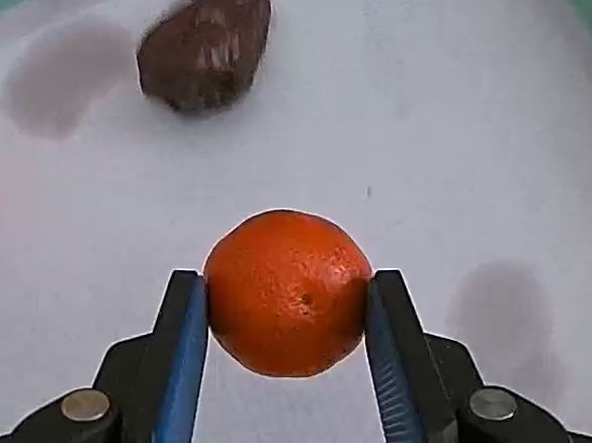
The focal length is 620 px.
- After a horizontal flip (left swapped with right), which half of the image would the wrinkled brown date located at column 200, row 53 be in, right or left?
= right
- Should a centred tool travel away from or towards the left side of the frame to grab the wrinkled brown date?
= towards
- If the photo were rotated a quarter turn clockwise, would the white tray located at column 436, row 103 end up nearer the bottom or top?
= bottom
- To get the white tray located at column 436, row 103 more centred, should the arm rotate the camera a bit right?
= yes
